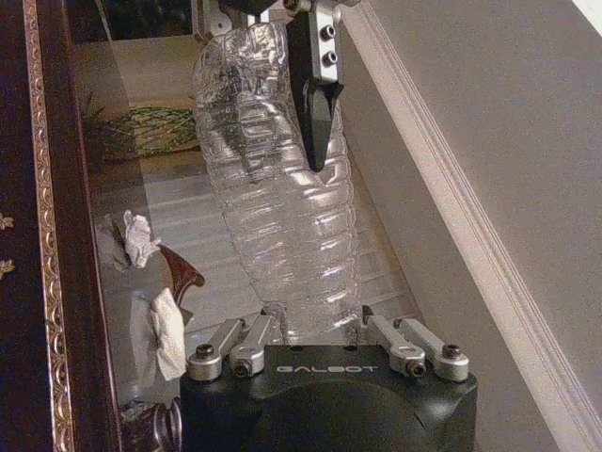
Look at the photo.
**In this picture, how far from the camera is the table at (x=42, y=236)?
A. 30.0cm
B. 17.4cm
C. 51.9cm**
A

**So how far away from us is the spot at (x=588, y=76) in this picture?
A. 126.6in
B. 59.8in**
B

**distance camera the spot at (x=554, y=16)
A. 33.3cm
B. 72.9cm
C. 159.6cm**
C

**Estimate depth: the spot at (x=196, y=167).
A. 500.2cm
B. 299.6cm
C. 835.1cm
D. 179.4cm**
B

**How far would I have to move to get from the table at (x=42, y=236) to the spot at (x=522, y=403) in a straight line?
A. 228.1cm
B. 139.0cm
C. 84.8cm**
A

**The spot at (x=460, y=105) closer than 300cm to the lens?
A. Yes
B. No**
A

